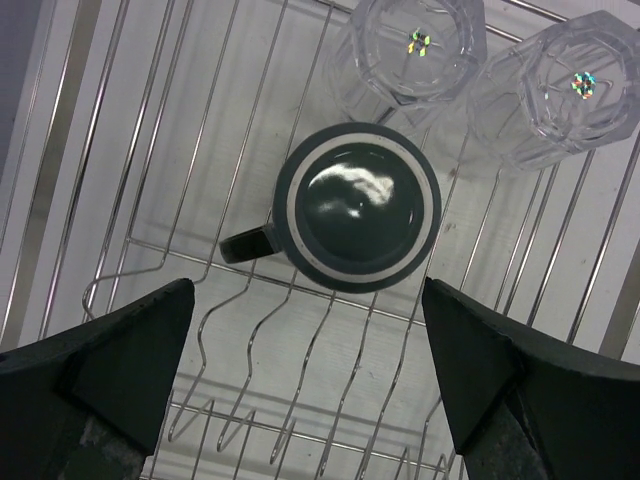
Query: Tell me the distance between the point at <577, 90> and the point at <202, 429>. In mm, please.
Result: 338 millimetres
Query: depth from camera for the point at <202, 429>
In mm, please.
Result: 310 millimetres
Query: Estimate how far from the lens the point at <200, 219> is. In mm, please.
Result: 293 millimetres
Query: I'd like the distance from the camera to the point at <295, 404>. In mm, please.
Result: 315 millimetres
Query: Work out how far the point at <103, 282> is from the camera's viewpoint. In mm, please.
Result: 293 millimetres
